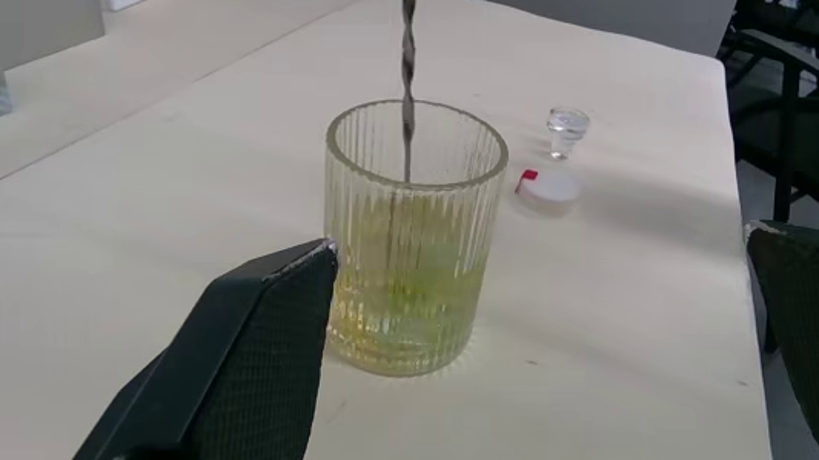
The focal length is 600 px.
Measured across, the white cap near x=550, y=191 comes to 41 mm.
